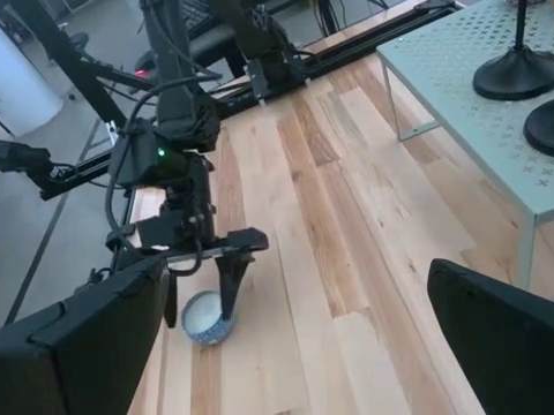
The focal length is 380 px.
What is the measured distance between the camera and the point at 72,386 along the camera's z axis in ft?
0.203

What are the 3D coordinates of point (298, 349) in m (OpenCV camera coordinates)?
(0.023, 0.153, 0.401)

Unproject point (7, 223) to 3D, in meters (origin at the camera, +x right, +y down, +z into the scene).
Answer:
(-2.078, 0.120, 2.796)

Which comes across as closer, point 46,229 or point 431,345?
point 431,345

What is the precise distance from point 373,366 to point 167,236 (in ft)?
0.825

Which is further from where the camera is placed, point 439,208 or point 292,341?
point 439,208

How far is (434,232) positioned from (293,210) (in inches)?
7.70

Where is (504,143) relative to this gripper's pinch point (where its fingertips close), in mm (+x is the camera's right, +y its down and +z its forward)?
(169, -68, 185)

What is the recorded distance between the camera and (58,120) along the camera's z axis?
12.428 feet

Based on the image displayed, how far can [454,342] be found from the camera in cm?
9.6

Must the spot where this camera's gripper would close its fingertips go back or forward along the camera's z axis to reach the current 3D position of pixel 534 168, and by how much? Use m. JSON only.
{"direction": "forward", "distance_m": 0.159}

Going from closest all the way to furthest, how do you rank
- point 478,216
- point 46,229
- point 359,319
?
point 359,319 → point 478,216 → point 46,229

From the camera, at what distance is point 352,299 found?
420mm

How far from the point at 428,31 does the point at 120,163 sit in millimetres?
391

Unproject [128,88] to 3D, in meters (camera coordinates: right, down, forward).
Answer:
(-0.334, -0.268, 0.830)

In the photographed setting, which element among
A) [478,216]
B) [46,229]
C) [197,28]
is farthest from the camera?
[46,229]

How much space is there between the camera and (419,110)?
599 millimetres

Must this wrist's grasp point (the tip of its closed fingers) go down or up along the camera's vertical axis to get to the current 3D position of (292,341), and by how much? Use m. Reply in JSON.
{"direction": "down", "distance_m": 0.128}

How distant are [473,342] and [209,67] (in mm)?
1102

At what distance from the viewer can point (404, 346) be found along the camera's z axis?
365 millimetres

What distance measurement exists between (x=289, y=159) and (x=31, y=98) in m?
4.015

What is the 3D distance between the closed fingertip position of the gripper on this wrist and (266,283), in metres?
0.378

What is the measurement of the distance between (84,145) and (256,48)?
276.9cm

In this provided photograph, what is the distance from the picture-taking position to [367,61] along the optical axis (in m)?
0.772

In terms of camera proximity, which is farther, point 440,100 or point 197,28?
point 197,28

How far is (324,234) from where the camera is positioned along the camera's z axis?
19.68 inches

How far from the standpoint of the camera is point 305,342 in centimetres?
40.4
